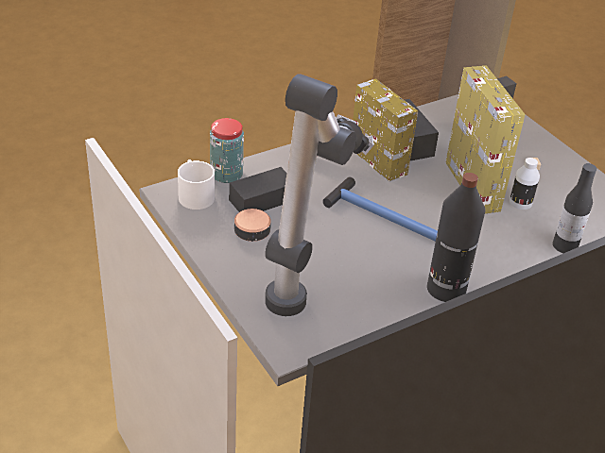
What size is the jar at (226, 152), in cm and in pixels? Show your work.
Real size ≈ 15.9 cm
Edge pixels: (226, 118), (226, 182)
Apparent size = 182 - 118 = 64 px
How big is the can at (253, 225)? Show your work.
Real size ≈ 8.0 cm
Edge pixels: (234, 225), (269, 225)
Apparent size = 269 - 234 = 35 px
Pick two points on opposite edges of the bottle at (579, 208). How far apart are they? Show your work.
Real size ≈ 5.6 cm
Edge pixels: (565, 204), (589, 212)
Apparent size = sqrt((589 - 565)^2 + (212 - 204)^2) = 25 px
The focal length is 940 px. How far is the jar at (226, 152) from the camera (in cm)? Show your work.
Depth = focal length * real size / apparent size = 940 * 15.9 / 64 = 233.5 cm
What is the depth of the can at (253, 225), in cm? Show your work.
Depth = focal length * real size / apparent size = 940 * 8.0 / 35 = 214.9 cm
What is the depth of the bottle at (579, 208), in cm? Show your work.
Depth = focal length * real size / apparent size = 940 * 5.6 / 25 = 210.6 cm
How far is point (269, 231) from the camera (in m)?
2.184
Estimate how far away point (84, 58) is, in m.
4.461
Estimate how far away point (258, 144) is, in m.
4.000
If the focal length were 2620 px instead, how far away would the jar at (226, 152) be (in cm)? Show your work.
Depth = focal length * real size / apparent size = 2620 * 15.9 / 64 = 650.9 cm
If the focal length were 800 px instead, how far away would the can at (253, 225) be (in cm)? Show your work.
Depth = focal length * real size / apparent size = 800 * 8.0 / 35 = 182.9 cm
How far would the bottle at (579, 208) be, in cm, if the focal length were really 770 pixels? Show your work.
Depth = focal length * real size / apparent size = 770 * 5.6 / 25 = 172.5 cm
